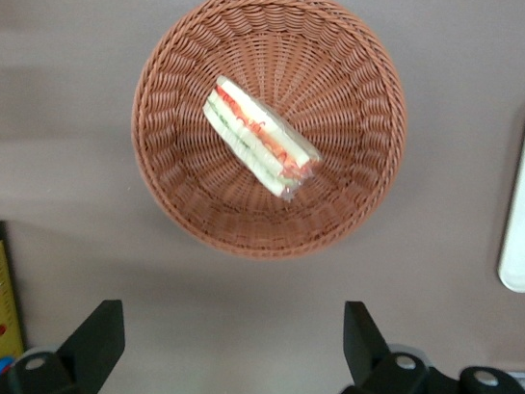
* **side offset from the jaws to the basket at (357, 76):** Right by 0.116 m
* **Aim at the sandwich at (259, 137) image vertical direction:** Up
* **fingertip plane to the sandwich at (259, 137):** 0.207 m
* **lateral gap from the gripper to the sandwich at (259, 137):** Right by 0.008 m
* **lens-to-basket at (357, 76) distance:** 0.411 m
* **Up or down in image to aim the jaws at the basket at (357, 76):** Up
